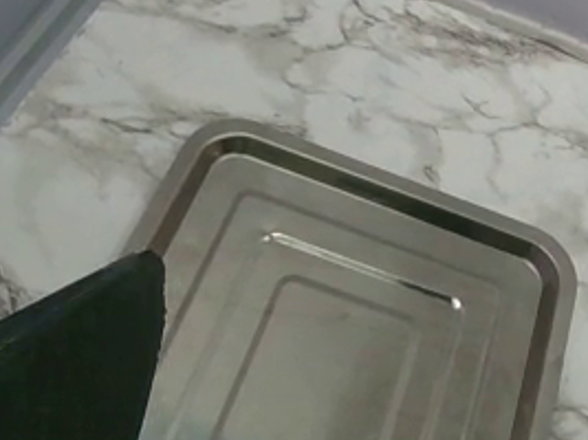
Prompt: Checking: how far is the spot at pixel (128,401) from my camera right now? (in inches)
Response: 5.6 inches

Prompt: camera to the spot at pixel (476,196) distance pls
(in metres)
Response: 0.567 metres

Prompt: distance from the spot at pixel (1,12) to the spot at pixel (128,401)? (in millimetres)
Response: 515 millimetres

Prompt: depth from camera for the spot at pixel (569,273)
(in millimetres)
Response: 536 millimetres

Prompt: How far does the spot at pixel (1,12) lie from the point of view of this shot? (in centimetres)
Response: 60.2 centimetres

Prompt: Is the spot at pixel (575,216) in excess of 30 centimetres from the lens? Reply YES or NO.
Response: YES

